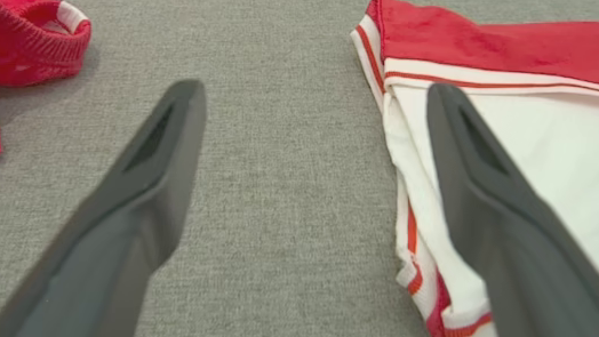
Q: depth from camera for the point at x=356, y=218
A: 24.1cm.
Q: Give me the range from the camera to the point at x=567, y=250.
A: 7.5cm.
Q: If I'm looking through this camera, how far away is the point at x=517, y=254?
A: 7.8cm.
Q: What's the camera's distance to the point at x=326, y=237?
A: 23.5cm.
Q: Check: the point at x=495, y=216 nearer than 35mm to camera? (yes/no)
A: No.
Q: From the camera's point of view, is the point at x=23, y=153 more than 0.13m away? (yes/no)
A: Yes.
